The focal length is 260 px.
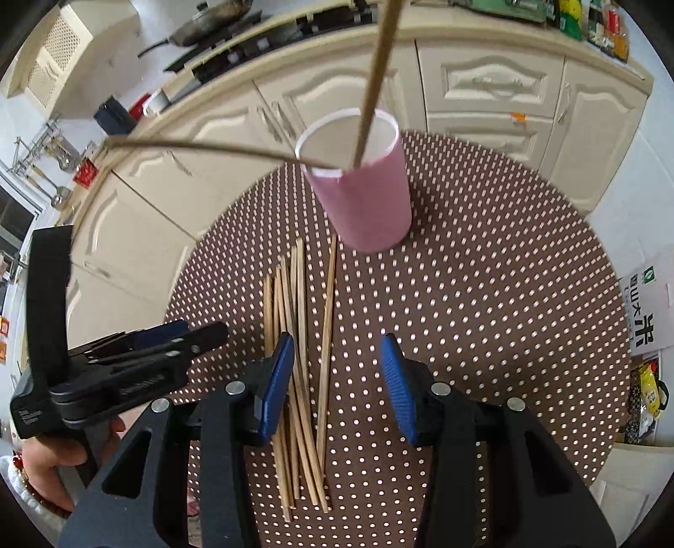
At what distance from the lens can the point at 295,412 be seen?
0.661 ft

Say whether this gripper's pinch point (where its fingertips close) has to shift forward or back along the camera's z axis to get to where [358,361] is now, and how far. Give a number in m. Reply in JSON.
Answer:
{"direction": "forward", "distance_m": 0.082}

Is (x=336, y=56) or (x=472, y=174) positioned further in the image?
(x=336, y=56)

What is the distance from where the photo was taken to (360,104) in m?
0.561

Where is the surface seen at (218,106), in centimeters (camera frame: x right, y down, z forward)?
(-32.7, -47.1, 55.8)

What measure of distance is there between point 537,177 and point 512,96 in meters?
0.454

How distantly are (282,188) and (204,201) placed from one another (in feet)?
2.743

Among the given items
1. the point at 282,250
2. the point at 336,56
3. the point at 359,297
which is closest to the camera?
the point at 359,297

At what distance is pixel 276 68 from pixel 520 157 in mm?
747

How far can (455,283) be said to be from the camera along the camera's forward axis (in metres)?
0.212

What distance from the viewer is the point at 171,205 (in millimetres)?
993

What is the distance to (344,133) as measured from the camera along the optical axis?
20.0 cm

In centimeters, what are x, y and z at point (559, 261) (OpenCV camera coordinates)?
(21.6, -1.3, 18.2)

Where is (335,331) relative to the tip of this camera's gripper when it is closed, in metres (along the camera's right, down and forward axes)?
(-0.001, 0.013, 0.099)

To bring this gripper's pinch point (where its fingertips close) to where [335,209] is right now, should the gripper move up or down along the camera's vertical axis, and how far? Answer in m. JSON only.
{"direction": "up", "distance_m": 0.088}

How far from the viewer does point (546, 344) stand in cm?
16.2

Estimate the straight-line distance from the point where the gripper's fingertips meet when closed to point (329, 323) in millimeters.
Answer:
102

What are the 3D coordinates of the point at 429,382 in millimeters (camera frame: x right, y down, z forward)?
(34, 40, 86)

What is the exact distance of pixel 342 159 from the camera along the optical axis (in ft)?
0.712

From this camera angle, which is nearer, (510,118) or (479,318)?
(479,318)

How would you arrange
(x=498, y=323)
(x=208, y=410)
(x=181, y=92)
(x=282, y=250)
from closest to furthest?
(x=208, y=410) → (x=498, y=323) → (x=282, y=250) → (x=181, y=92)

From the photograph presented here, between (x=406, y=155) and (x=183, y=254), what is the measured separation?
1292 millimetres

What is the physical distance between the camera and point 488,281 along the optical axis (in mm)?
202

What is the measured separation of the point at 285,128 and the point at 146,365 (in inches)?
28.33

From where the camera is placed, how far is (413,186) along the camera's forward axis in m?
0.267

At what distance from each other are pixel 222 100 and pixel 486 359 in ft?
2.579

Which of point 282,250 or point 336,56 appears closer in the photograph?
point 282,250
